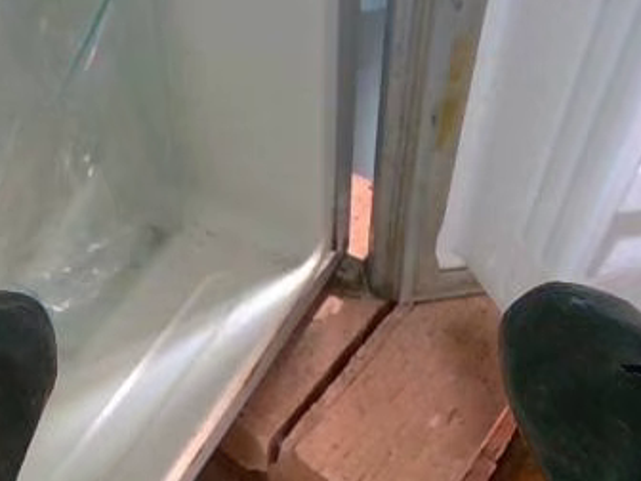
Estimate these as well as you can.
Measured in 3D, the distance from pixel (128,323) to pixel (619,363) is 36.7cm.
The estimated distance from the bricks seen at (403,451) to pixel (617,447) is 38.3cm.
The z-distance from the camera to the bricks seen at (403,451) is 44.9cm.
From pixel (483,163) to pixel (430,424) it is 16.5cm.
In camera coordinates, pixel (617,447) has a depth of 8.0cm.
The depth of pixel (441,29) is 32.6cm.
